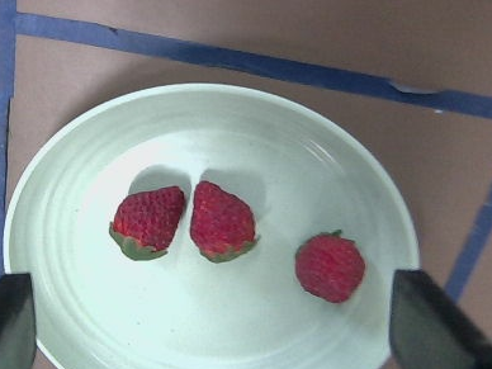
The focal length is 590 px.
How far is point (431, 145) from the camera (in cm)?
26.7
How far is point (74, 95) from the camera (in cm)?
28.1
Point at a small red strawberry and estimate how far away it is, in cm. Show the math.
Pixel: (148, 214)
Opposite edges: (130, 256), (161, 188)
Span in pixels = sqrt((161 - 130)^2 + (256 - 188)^2) = 75 px
True span ≈ 3.4 cm
Distance = focal length * true span / span in pixels = 590 * 3.4 / 75 = 26.7 cm
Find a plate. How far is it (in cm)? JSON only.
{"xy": [188, 341], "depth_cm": 32.5}
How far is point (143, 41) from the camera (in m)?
0.266
